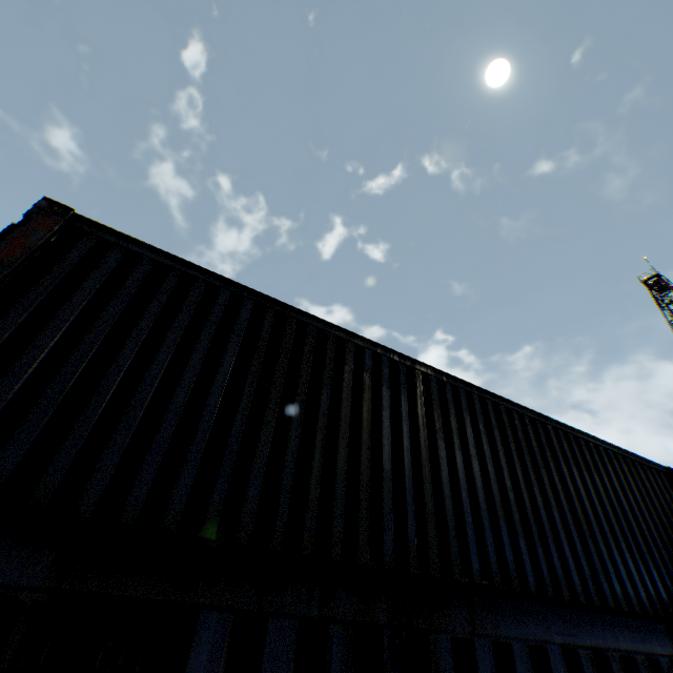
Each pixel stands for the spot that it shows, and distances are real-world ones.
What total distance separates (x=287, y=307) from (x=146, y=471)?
8.07 feet

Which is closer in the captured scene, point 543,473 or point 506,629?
point 506,629

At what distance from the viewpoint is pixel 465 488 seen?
4316 millimetres

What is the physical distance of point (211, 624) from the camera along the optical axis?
1355 millimetres

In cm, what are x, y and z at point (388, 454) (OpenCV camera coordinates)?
(62, 141, 401)

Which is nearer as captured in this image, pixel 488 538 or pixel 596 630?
pixel 596 630

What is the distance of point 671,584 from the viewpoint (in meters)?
5.37

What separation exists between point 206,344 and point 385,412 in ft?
7.66

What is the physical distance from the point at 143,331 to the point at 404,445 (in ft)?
10.6

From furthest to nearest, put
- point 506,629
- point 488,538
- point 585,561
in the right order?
point 585,561, point 488,538, point 506,629

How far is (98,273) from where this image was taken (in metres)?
3.46

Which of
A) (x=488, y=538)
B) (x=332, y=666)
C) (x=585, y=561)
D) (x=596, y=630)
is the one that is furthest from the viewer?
(x=585, y=561)

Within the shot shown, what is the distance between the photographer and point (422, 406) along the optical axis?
15.6 ft

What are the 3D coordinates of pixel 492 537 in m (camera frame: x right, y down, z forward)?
(1.92, 2.47, 4.13)

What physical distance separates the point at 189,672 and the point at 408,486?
9.96 feet

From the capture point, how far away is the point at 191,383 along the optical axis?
3.32 m

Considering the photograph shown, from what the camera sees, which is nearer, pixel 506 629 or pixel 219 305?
pixel 506 629

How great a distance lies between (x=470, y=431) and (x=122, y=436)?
437 cm

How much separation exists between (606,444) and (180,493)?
7822 mm

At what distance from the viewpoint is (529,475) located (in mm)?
5070

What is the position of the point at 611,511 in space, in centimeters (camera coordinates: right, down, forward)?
(461, 293, 564)

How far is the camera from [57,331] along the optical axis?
9.78 ft

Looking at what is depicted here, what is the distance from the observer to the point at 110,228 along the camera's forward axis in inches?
150
